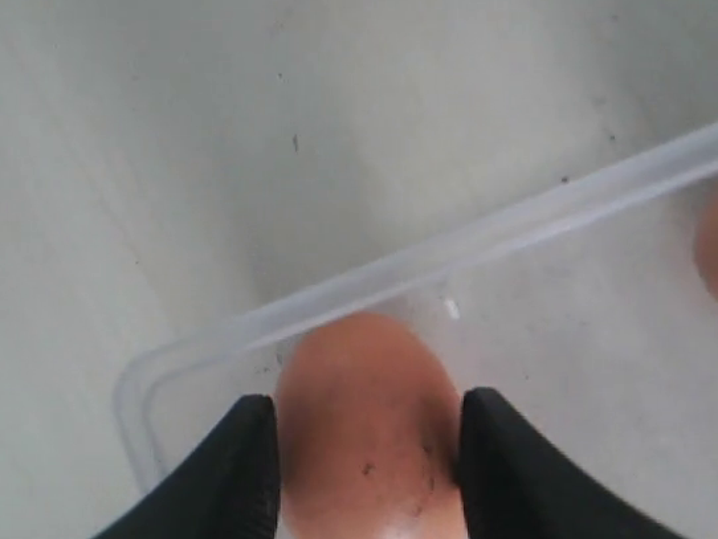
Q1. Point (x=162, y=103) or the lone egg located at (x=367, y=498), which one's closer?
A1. lone egg located at (x=367, y=498)

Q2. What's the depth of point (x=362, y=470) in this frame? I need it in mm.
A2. 116

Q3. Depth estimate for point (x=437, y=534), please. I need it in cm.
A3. 11.7

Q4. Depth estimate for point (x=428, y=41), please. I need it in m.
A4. 0.158

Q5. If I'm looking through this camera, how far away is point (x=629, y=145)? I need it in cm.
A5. 15.0

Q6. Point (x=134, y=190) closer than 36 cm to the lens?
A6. Yep.

